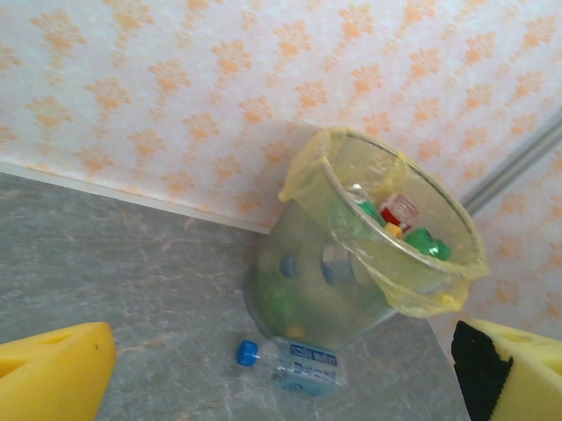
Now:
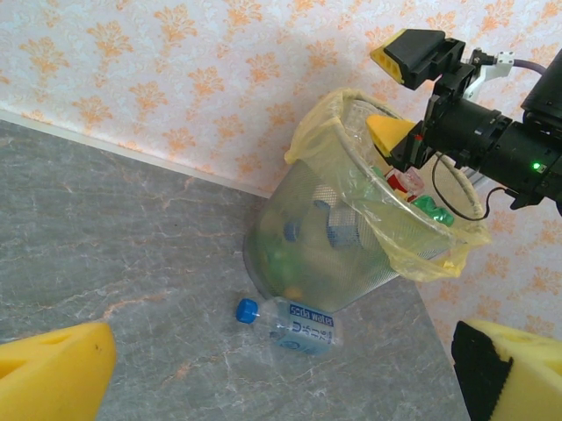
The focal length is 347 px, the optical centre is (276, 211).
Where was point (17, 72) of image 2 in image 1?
[22, 129]
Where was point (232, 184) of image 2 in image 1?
[231, 222]
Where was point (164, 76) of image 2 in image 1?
[161, 124]
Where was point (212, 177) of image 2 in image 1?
[211, 216]
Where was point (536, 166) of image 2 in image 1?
moved
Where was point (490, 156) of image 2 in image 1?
moved
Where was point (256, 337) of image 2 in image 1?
[258, 380]
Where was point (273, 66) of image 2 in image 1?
[265, 108]
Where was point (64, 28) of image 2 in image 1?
[65, 87]
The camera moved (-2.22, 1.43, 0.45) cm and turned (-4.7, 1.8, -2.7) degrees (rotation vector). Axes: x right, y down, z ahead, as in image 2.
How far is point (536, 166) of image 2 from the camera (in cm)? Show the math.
Same point in image 1: it moved, so can't triangulate
Estimated depth: about 30.0 cm
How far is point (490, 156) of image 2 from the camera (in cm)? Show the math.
Same point in image 1: it moved, so can't triangulate
Estimated depth: about 32.3 cm
